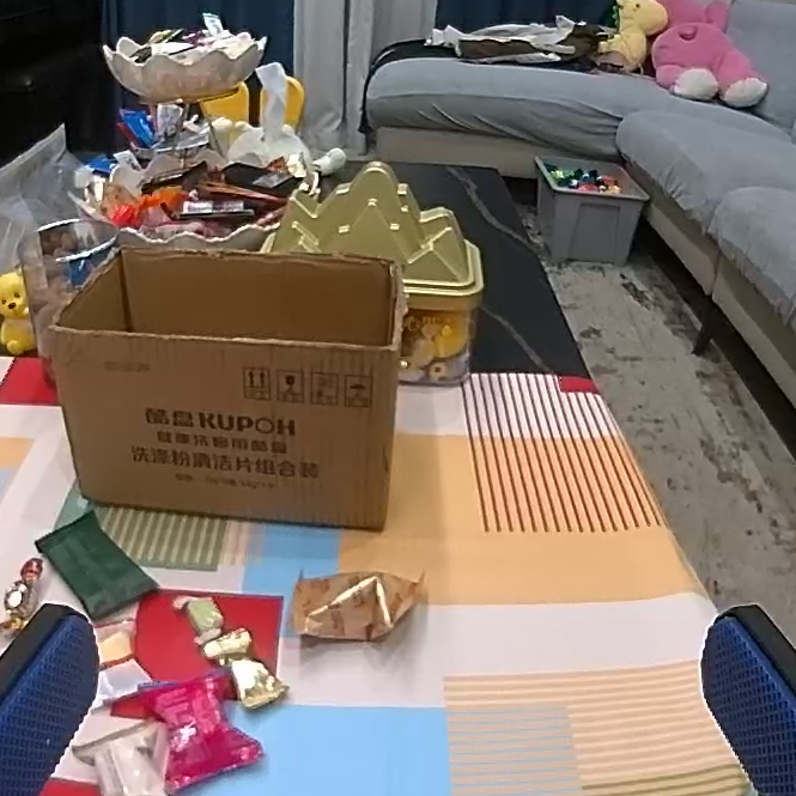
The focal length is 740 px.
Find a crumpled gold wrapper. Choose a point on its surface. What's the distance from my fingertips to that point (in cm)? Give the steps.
Where the fingertips would meet: at (407, 593), depth ≈ 12.9 cm
Crumpled gold wrapper: at (358, 602), depth ≈ 43.4 cm
Ahead = object depth - fingertip depth = 43.4 - 12.9 = 30.5 cm
Right of the fingertips ≈ -2.7 cm
Down from the fingertips ≈ 9.2 cm
Total distance = √(ahead² + right² + down²) = √(30.5² + (-2.7)² + 9.2²) = 32.0 cm
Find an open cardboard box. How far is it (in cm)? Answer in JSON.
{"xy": [232, 393], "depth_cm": 46.2}
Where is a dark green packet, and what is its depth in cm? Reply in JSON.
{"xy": [95, 554], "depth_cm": 47.9}
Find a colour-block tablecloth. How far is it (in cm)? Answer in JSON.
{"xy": [368, 788], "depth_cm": 36.1}
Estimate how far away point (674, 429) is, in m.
1.35
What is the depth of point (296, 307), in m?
0.59
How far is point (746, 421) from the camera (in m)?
1.38
